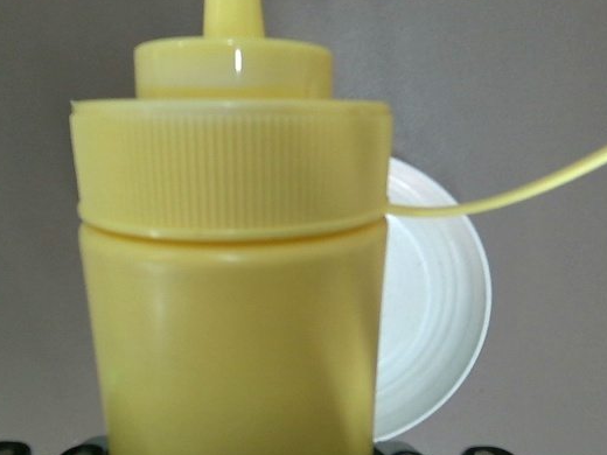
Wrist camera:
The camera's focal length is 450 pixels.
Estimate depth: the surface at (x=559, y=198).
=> roughly 28.3 cm
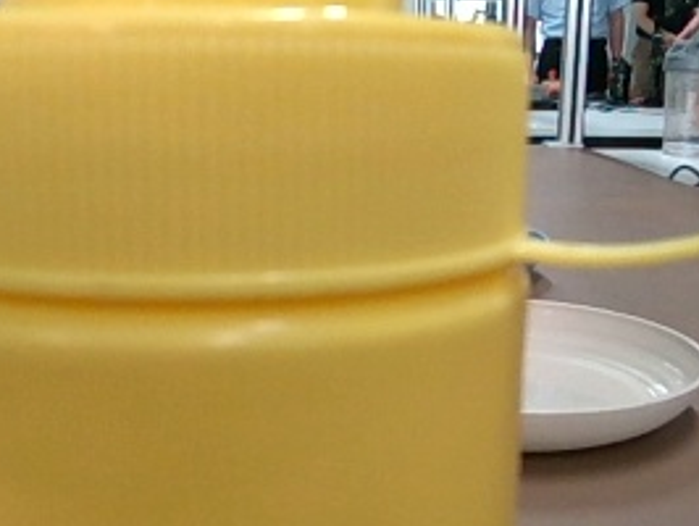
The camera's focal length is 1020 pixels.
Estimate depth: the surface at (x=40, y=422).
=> roughly 7.7 cm
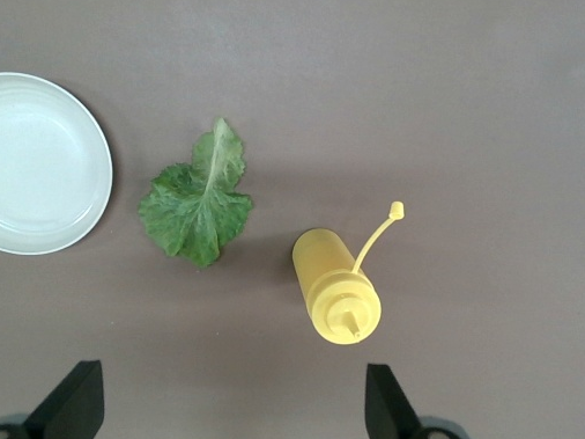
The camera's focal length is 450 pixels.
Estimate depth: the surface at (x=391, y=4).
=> roughly 48.7 cm
